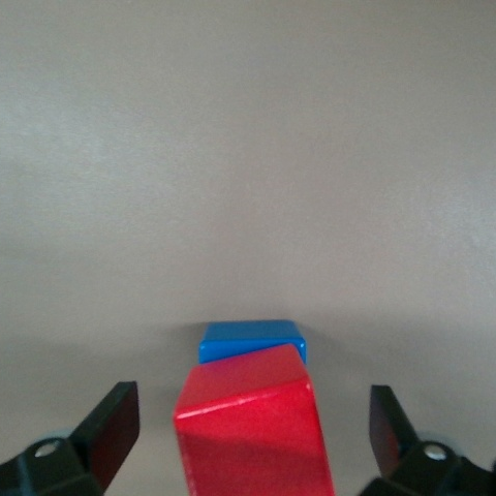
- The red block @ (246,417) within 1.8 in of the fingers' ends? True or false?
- true
